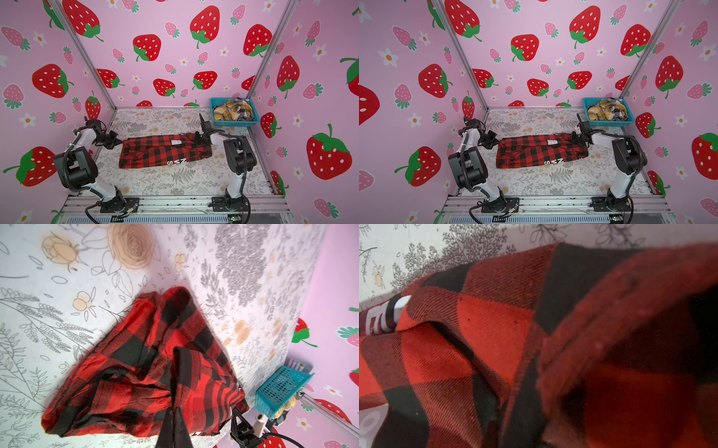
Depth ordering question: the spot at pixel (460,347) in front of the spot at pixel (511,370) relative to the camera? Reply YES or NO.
NO.
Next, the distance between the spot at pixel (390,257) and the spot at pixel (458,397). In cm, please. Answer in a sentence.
The 3D distance between the spot at pixel (390,257) and the spot at pixel (458,397) comes to 11.9cm.
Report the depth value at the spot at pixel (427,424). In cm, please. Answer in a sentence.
The distance from the camera to the spot at pixel (427,424) is 12.5cm.
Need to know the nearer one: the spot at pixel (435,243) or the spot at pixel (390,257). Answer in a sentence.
In this photo, of the spot at pixel (435,243) and the spot at pixel (390,257), the one closer to the camera is the spot at pixel (435,243).
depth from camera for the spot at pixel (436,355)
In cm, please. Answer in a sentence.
Along the camera's viewing axis, the spot at pixel (436,355) is 11.9cm out.
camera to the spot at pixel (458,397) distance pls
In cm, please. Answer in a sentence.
Measured from the camera, the spot at pixel (458,397) is 11.3cm away.
